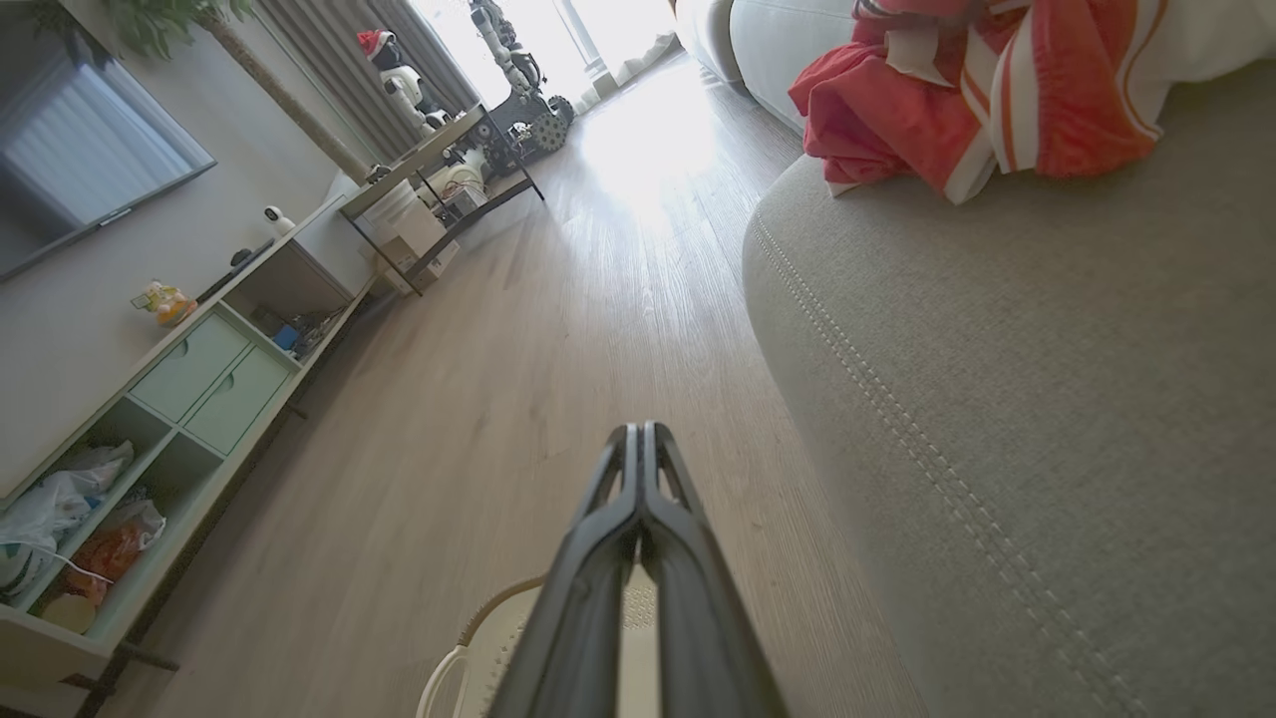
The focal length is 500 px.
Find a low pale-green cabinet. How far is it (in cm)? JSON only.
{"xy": [178, 398], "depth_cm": 138.5}
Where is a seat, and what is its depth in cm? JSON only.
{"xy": [1048, 398], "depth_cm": 18.3}
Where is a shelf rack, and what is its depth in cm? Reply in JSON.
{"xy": [449, 200], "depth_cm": 275.9}
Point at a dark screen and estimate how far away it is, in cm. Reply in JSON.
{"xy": [79, 169], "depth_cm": 170.1}
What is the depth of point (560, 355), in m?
1.184
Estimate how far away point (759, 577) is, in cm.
55.4
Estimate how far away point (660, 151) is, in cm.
192.1
